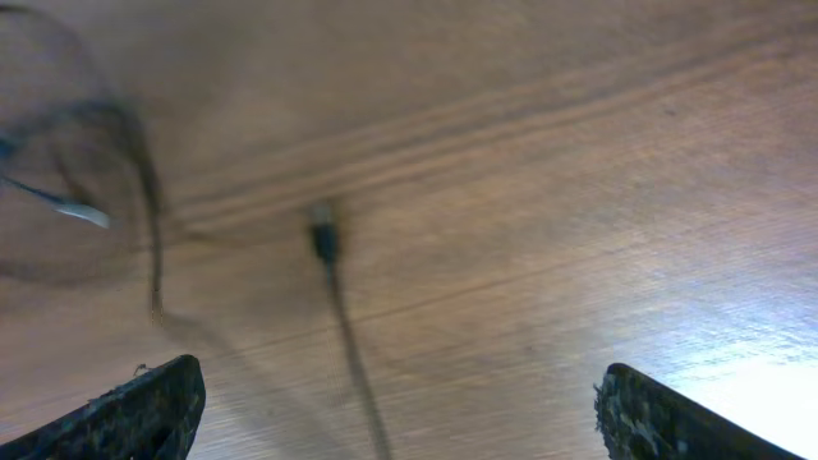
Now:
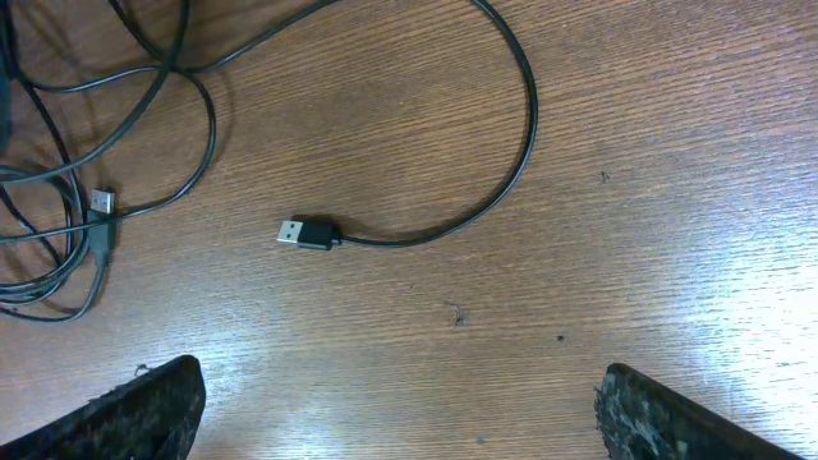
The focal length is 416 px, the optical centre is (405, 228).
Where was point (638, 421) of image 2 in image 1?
on the gripper
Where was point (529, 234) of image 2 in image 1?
[474, 406]
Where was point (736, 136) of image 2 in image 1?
[626, 311]
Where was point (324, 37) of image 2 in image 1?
[282, 238]
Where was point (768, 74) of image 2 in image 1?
[637, 263]
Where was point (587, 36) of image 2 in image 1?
[499, 236]
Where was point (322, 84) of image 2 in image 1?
[281, 278]
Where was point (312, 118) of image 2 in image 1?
[271, 307]
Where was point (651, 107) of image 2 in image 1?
[557, 291]
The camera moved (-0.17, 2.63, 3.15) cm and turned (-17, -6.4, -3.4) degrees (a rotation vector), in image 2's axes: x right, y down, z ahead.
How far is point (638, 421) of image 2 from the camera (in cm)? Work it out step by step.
Match in image 1: it moves with the camera, so can't triangulate
Estimated depth: about 8.0 cm
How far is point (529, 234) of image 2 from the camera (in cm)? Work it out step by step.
Match in image 1: (474, 406)
Lens distortion: small
With the camera's turn undone = (474, 406) rotated by (17, 6.4, 3.4) degrees = (509, 280)
Shift in y = 280 - 234 = 46 px
Pixels from centre = 280 - 228 = 52 px
Depth = (focal length * move down - pixels from centre * move ahead) / shift = (416 * 2.63 - 52 * 3.15) / 46 = (1094.08 - 163.8) / 46 = 930.28 / 46 = 20.2 cm
